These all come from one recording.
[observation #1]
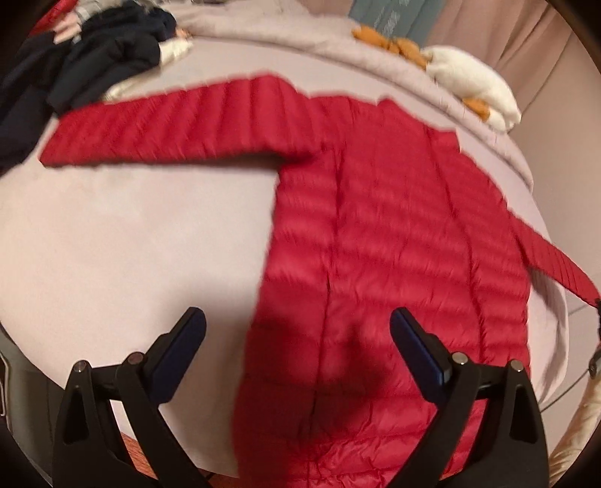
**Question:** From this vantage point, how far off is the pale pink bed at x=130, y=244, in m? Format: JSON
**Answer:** {"value_m": 0.164}

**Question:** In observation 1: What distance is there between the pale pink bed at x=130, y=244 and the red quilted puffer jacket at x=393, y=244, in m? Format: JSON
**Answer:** {"value_m": 0.238}

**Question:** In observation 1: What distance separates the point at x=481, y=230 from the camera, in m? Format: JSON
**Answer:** {"value_m": 0.252}

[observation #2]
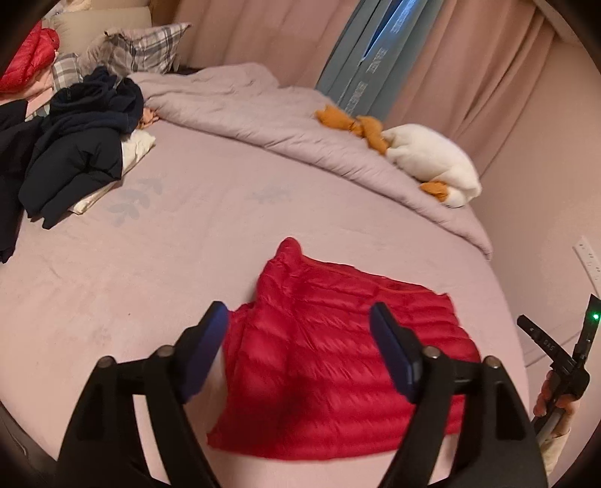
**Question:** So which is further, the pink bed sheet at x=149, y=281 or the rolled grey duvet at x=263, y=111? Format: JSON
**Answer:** {"value": "rolled grey duvet"}

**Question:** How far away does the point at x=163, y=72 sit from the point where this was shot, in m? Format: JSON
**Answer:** {"value_m": 0.698}

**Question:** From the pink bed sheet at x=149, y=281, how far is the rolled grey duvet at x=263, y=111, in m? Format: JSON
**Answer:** {"value_m": 0.664}

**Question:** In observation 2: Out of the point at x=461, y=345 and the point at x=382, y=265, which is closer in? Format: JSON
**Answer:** {"value": "point at x=461, y=345"}

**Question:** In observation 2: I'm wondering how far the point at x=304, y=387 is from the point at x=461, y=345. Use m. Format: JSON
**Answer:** {"value_m": 0.268}

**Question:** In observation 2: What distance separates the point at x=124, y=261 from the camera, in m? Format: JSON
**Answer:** {"value_m": 0.269}

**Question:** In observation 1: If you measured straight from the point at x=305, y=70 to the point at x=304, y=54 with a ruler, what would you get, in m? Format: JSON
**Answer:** {"value_m": 0.154}

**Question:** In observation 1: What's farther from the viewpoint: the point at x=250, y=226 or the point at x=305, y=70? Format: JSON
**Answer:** {"value": "point at x=305, y=70"}

